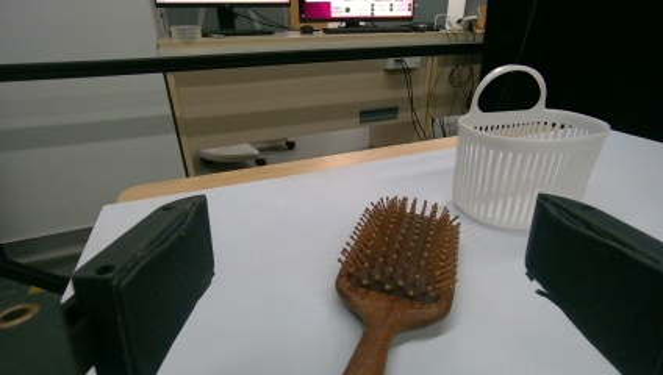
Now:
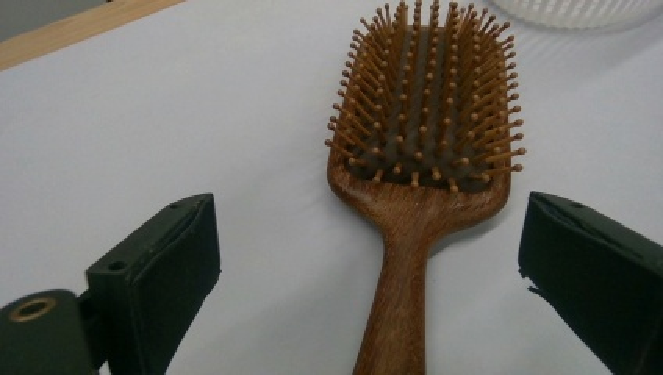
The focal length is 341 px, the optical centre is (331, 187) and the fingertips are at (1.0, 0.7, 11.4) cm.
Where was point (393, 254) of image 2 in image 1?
[369, 329]
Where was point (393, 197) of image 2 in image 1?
[374, 299]
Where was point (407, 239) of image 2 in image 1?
[379, 322]
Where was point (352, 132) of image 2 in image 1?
[355, 257]
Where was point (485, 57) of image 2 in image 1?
[438, 228]
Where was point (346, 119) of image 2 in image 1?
[352, 250]
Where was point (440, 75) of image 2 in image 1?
[410, 232]
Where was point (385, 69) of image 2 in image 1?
[380, 228]
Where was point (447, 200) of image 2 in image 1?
[409, 305]
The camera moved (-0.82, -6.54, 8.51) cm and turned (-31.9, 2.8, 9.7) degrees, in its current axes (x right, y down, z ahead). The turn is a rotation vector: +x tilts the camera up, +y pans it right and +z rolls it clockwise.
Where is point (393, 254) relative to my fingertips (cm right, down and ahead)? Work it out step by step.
Same point in image 1: (369, 329)
Lens distortion: small
Without the rotation = (369, 329) rotated by (31.9, -2.8, -9.7) degrees = (356, 125)
Shift in y = 125 - 254 = -129 px
Pixels from centre = 125 - 187 = -62 px
Depth = (focal length * move down - pixels from centre * move ahead) / shift = (341 * (-6.54) - (-62) * 8.51) / (-129) = (-2230.14 - (-527.62)) / (-129) = -1702.52 / (-129) = 13.2 cm
Right of the camera = (x - centre x) * depth / focal length = (393 - 331) * 13.2 / 341 = 2.4 cm
Down from the camera = (y - centre y) * depth / focal length = (254 - 187) * 13.2 / 341 = 2.6 cm
Offset = (right, down, depth) - fingertips = (2.4, 2.6, 13.2) - (1.0, 0.7, 11.4) = (1.4, 1.9, 1.8) cm
If I closed now, would that point be between the fingertips? no
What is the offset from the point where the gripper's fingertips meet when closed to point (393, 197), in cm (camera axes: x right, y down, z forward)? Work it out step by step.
Same point in image 1: (374, 299)
Lens distortion: small
Without the rotation = (374, 299) rotated by (31.9, -2.8, -9.7) degrees = (358, 97)
Shift in y = 97 - 197 = -100 px
Pixels from centre = 97 - 187 = -90 px
Depth = (focal length * move down - pixels from centre * move ahead) / shift = (341 * (-6.54) - (-90) * 8.51) / (-100) = (-2230.14 - (-765.9)) / (-100) = -1464.24 / (-100) = 14.6 cm
Right of the camera = (x - centre x) * depth / focal length = (393 - 331) * 14.6 / 341 = 2.7 cm
Down from the camera = (y - centre y) * depth / focal length = (197 - 187) * 14.6 / 341 = 0.4 cm
Offset = (right, down, depth) - fingertips = (2.7, 0.4, 14.6) - (1.0, 0.7, 11.4) = (1.7, -0.3, 3.2) cm
If I closed now, would that point be between the fingertips? no
